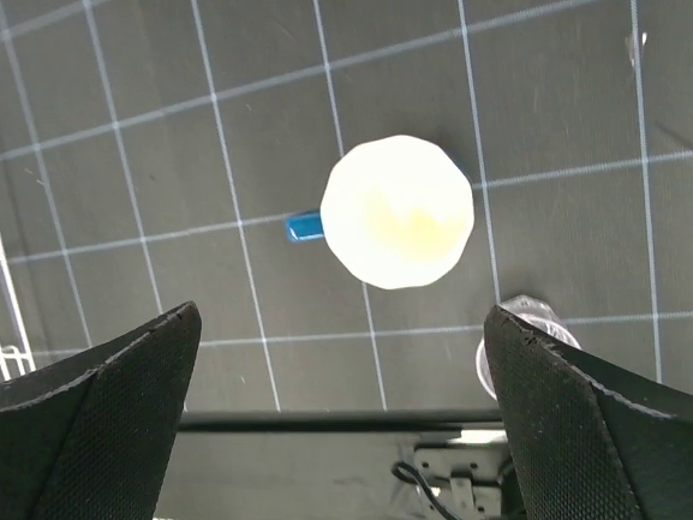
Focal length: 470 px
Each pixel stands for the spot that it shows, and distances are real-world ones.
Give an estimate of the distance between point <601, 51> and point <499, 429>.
289 millimetres
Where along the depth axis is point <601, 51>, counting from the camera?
304 millimetres
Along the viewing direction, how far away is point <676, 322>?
324 millimetres
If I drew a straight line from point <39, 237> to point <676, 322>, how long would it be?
585 millimetres
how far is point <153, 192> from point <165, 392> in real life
355 millimetres
